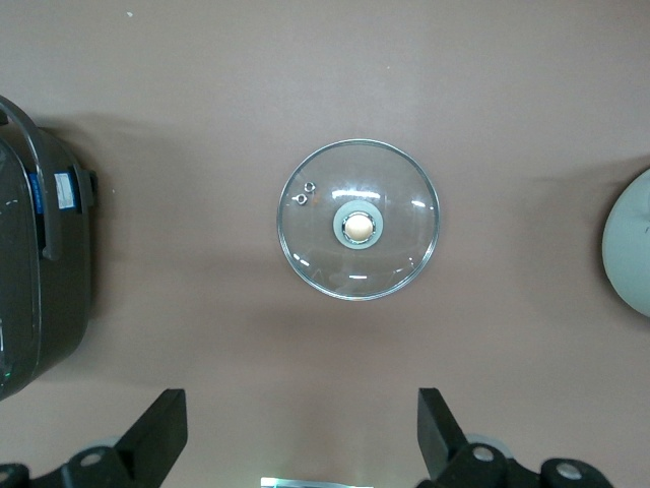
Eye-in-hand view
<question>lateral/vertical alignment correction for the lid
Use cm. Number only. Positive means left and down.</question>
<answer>-5.3, -6.9</answer>
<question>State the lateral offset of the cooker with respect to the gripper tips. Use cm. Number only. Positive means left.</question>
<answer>32.6</answer>
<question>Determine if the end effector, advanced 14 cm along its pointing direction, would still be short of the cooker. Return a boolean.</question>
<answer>true</answer>
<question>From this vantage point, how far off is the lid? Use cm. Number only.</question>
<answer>55.2</answer>
